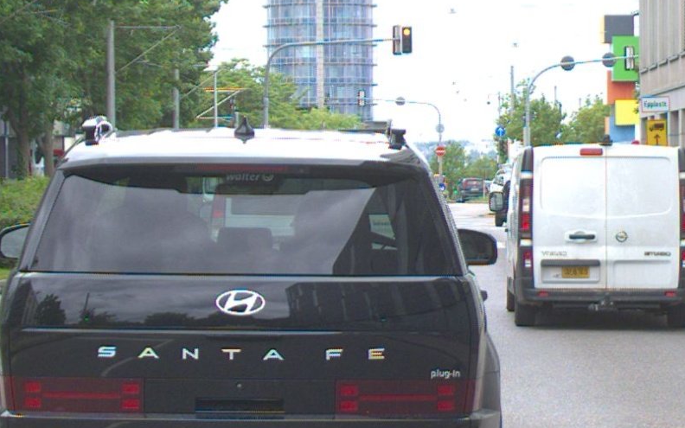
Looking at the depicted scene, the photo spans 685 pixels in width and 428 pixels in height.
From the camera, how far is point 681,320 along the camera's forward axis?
1287 inches

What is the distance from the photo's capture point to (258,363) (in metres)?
9.56

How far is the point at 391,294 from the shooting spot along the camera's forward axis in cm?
965

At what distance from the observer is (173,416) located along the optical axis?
957 centimetres

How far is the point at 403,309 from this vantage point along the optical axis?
9669mm

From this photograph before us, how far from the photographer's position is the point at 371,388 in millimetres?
9642

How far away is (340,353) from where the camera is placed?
378 inches

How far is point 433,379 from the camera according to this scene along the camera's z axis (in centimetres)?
972

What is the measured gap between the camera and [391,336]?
967 centimetres
